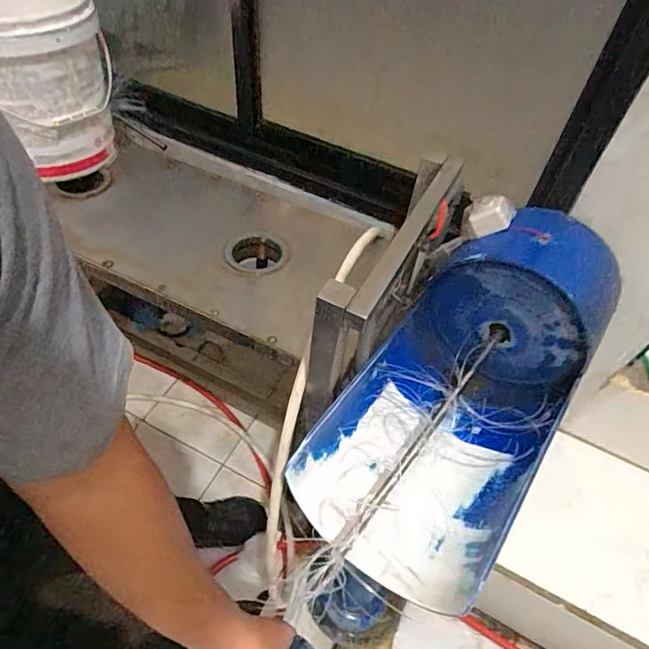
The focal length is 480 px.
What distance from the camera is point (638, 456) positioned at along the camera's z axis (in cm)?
117.5

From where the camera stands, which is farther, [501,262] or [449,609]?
[501,262]

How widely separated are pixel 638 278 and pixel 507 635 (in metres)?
0.919

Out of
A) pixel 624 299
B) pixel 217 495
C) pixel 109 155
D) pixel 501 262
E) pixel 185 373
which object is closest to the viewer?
pixel 501 262

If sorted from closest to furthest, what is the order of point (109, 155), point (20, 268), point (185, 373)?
point (20, 268), point (109, 155), point (185, 373)

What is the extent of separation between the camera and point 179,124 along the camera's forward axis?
45.69 inches

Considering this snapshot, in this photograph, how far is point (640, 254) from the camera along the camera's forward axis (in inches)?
34.30

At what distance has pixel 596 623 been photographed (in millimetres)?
980

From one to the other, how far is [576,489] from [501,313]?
0.543 meters

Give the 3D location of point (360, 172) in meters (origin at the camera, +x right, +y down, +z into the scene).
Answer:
(0.080, -0.339, 1.064)

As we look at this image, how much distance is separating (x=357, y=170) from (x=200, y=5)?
18.11 inches

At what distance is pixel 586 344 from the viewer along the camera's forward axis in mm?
757

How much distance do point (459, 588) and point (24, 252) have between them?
0.642 m

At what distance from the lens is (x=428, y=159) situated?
33.54 inches

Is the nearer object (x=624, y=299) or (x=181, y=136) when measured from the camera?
(x=624, y=299)

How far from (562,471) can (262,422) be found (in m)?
0.828

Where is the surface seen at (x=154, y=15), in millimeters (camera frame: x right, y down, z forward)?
(-374, -680, 1047)

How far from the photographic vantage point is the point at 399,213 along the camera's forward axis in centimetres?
108.7

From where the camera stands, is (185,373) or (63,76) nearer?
(63,76)

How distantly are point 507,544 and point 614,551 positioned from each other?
9.85 inches

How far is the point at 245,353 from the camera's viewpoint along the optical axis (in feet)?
5.202

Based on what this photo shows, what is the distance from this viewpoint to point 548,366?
0.833 meters

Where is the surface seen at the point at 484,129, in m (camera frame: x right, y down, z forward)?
(0.384, -0.467, 1.142)
